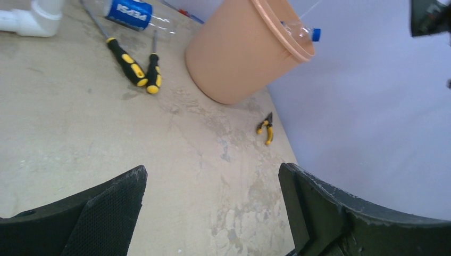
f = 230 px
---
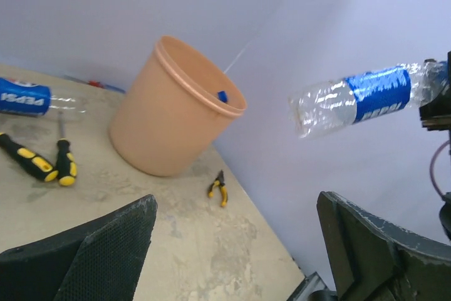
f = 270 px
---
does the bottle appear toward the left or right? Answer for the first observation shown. Left
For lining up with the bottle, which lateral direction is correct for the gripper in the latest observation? Right
